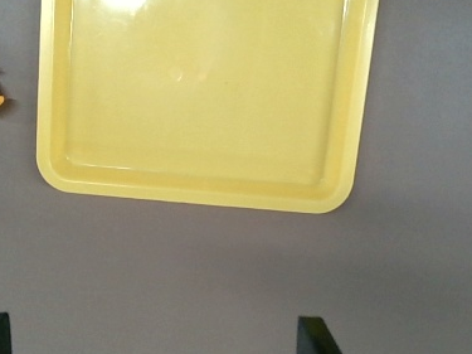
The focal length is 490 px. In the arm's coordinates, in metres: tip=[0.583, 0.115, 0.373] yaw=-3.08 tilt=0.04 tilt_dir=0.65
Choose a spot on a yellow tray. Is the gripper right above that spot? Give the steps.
Yellow tray: pixel (50, 72)
Spot straight below the gripper: (188, 157)
Error right in the picture ~ -0.137 m
Error up in the picture ~ 0.094 m
Picture right, in the arm's axes = (cos(yaw), sin(yaw)) = (cos(-3.08), sin(-3.08)) = (-0.998, -0.062)
Picture up, in the arm's axes = (-sin(yaw), cos(yaw)) = (0.062, -0.998)
Move = error right * picture right + error up * picture up = -0.137 * (-0.998, -0.062) + 0.094 * (0.062, -0.998) = (0.143, -0.085) m
Goal = tip + move = (0.583, 0.115) + (0.143, -0.085) = (0.726, 0.030) m
Length of the move = sqrt(0.143**2 + (-0.085)**2) = 0.166 m
Lined up (within 0.02 m)? 0.166 >= 0.02, so no
